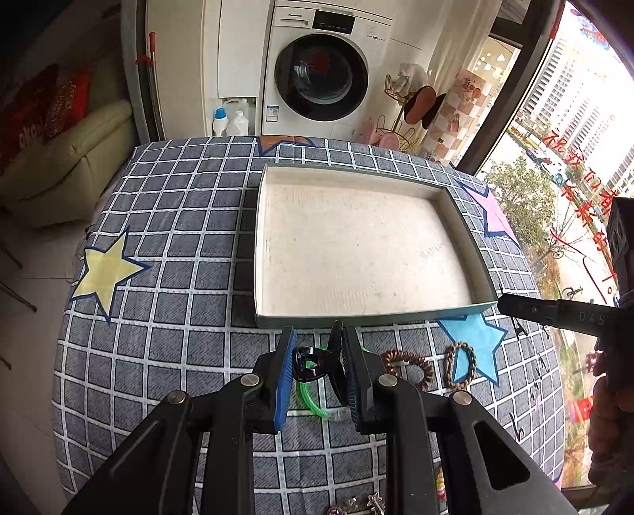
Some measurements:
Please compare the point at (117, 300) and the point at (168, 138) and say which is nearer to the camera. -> point at (117, 300)
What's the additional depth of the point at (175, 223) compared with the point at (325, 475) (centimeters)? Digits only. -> 10.5
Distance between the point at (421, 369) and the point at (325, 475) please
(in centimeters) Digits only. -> 14.5
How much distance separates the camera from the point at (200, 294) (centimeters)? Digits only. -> 22.9
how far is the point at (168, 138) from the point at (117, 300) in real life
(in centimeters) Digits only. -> 103.5
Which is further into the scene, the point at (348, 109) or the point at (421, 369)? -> point at (348, 109)
